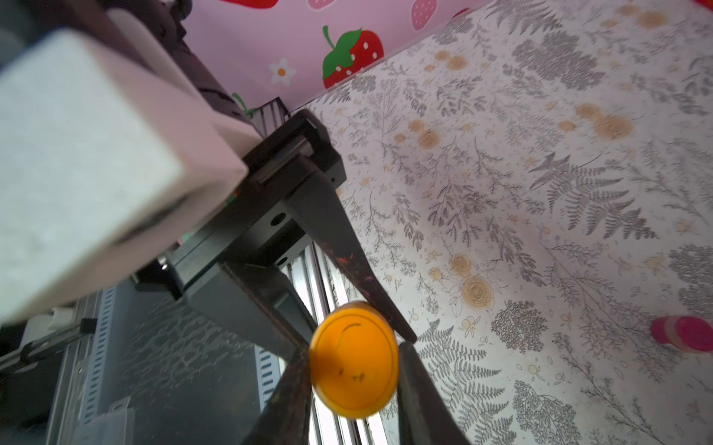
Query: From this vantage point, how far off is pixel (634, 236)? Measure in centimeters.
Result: around 29.9 cm
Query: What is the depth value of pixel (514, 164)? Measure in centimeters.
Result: around 36.7 cm
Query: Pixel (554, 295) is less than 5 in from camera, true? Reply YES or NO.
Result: NO
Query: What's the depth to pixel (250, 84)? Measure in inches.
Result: around 22.9 in
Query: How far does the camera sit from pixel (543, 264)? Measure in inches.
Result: around 12.6 in
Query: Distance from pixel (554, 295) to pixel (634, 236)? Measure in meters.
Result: around 0.114 m
